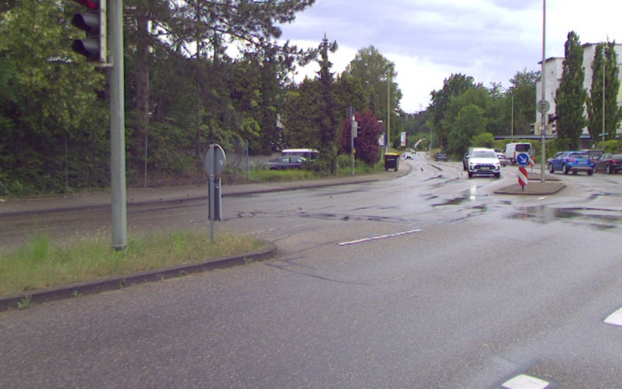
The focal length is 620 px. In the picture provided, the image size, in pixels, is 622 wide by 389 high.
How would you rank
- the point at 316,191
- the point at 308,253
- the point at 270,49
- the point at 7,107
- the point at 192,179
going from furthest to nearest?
the point at 316,191, the point at 192,179, the point at 270,49, the point at 7,107, the point at 308,253

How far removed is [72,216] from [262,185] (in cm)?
1106

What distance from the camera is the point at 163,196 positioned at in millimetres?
19974

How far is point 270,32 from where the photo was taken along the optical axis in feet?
63.8

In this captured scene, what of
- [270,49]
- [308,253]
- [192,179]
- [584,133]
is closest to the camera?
[308,253]

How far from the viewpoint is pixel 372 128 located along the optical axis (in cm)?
3977

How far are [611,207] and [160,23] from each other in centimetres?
1388

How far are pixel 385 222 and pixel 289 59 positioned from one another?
9161 millimetres

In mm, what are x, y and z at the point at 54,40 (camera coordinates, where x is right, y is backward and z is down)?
(-6774, -15948, -3901)

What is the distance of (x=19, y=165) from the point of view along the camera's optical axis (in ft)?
56.5

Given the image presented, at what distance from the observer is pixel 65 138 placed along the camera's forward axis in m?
18.1

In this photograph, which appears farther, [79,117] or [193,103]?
[193,103]

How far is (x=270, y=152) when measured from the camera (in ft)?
172

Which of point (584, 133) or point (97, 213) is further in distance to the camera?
point (584, 133)

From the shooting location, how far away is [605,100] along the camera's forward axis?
57.0 m

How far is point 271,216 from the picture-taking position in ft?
47.4

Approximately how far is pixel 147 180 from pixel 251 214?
7.48m

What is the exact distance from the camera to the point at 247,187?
2449cm

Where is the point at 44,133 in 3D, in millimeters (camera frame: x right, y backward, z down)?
(-7278, -16581, -1578)

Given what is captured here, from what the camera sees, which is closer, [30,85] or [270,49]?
[30,85]

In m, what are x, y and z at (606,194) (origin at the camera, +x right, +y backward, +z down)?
(9.98, -21.80, -0.02)

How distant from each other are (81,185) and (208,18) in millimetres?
6466

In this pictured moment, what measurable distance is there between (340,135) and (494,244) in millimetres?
30447
